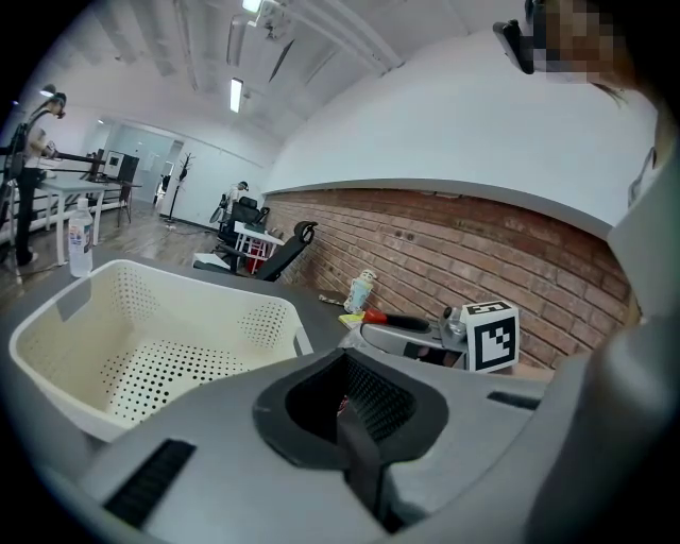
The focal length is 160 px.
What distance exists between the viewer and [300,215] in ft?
5.791

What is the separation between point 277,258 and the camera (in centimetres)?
112.7

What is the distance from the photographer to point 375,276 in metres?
0.755

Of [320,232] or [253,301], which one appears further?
[320,232]

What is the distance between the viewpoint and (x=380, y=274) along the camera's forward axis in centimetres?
81.0

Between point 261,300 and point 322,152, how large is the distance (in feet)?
5.430

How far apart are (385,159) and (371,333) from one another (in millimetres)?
891

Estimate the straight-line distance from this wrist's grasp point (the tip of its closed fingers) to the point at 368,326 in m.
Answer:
0.092

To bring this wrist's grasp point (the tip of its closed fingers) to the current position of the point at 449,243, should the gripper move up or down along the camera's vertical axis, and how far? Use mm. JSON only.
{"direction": "up", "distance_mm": 161}

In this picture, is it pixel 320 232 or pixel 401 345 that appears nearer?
pixel 401 345

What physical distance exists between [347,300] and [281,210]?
2228mm

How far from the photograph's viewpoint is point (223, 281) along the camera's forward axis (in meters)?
0.522

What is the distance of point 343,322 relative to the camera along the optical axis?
632 millimetres

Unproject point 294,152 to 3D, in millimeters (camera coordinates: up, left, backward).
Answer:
(1967, 778, -2279)

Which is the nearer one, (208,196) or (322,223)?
(322,223)

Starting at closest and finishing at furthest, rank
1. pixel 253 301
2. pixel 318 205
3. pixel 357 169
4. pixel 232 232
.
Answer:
pixel 253 301, pixel 357 169, pixel 318 205, pixel 232 232

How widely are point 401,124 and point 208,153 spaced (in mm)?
4769

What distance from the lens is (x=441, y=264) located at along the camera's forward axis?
0.595 m

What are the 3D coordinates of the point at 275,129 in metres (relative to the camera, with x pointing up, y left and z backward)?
(3.696, 1.719, -3.229)

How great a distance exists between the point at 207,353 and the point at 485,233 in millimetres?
897

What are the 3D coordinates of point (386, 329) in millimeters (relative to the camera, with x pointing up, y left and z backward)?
(-73, -54, -186)

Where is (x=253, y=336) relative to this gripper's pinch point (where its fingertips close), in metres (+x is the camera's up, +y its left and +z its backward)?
(-0.086, 0.194, -0.191)

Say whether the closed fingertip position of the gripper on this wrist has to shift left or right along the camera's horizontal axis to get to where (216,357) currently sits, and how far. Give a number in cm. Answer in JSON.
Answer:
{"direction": "left", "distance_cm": 25.9}

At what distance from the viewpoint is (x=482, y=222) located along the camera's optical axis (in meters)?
0.489

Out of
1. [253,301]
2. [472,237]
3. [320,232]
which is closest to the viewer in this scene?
[253,301]

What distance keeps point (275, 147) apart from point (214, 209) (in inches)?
94.83

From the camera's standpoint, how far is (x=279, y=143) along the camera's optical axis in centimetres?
368.1
